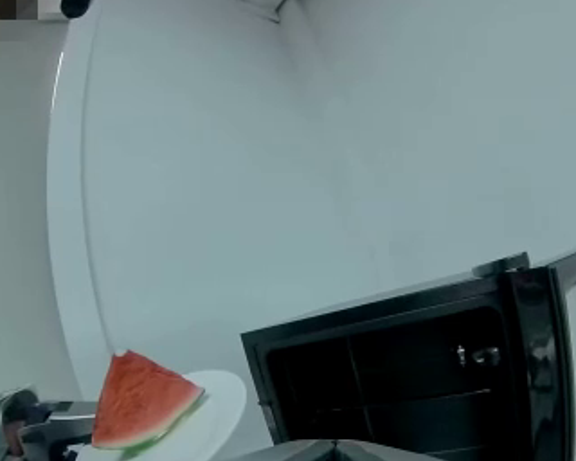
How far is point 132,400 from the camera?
0.170 m

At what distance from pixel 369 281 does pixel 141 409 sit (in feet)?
3.309

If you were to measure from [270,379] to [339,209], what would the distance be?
92.4 cm

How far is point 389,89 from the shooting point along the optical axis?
40.22 inches

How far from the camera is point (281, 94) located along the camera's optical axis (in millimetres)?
1275

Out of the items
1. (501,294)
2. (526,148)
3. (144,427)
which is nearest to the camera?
(144,427)

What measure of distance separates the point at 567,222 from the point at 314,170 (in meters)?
0.952

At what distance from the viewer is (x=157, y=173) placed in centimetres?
81.2

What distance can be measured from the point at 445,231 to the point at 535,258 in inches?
12.28

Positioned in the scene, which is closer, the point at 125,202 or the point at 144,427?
the point at 144,427

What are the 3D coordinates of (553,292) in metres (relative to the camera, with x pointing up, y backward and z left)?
(-0.040, -0.171, -0.235)

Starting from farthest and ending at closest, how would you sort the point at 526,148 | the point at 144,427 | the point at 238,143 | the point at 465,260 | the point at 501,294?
1. the point at 238,143
2. the point at 465,260
3. the point at 526,148
4. the point at 501,294
5. the point at 144,427

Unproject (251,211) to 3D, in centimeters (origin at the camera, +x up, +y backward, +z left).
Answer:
(6.5, -94.5, 12.3)

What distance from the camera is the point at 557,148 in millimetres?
581

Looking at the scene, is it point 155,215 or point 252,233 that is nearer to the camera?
point 155,215

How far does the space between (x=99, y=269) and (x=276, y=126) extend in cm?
84.6

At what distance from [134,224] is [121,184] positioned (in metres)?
0.122

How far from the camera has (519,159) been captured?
0.674 m

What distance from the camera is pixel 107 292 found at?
61.6cm

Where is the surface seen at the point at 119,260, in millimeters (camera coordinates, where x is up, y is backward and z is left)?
(-55, -664, 430)

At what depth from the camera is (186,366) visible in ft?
2.101

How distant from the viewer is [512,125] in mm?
686

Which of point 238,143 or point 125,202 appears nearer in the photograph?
point 125,202
